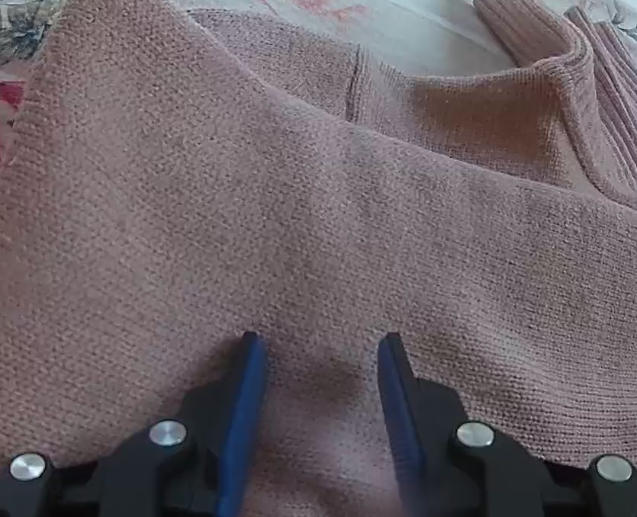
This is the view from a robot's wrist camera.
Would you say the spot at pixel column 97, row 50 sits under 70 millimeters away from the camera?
No.
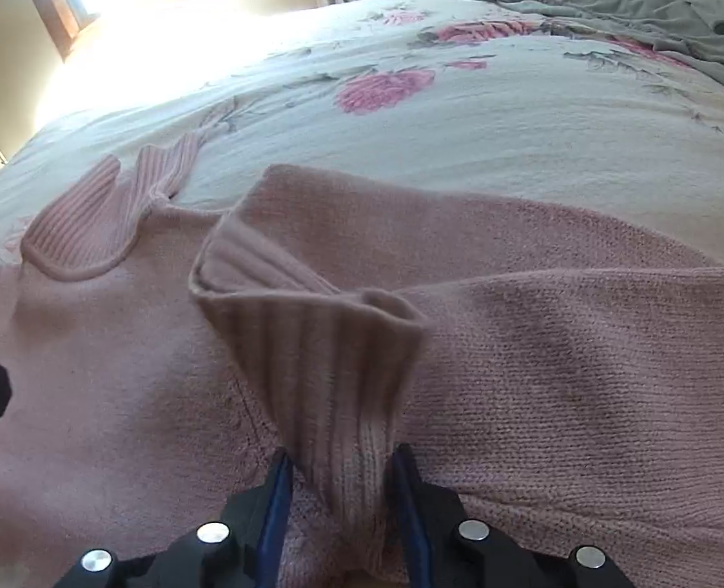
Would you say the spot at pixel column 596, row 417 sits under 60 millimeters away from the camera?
No.
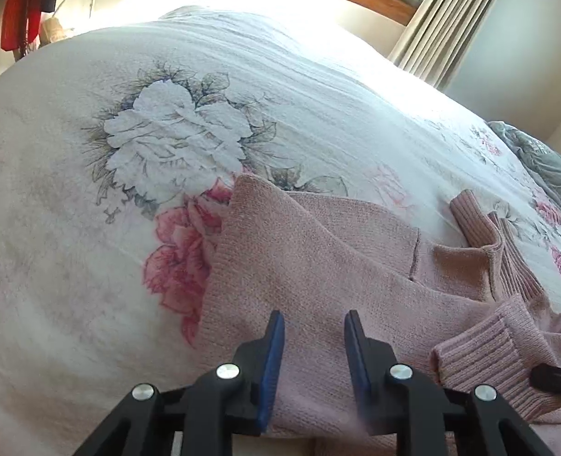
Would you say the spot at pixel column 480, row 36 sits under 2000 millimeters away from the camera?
Yes.
